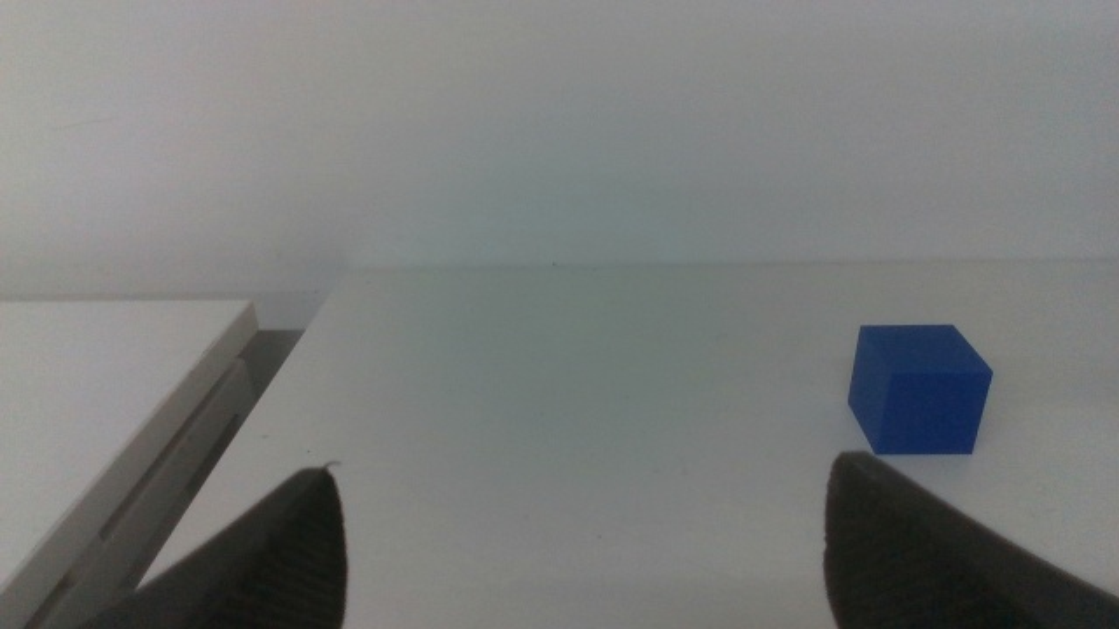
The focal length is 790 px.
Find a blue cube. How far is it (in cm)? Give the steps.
Pixel: (922, 374)
Edge pixels: (850, 389), (986, 389)
Apparent size = 986 − 850 = 136 px
Actual size ≈ 6.8 cm
Depth = focal length × actual size ÷ apparent size = 790 × 6.8 ÷ 136 = 39.5 cm
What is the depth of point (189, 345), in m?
0.54
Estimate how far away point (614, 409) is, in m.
0.46
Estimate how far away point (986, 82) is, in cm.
56.9
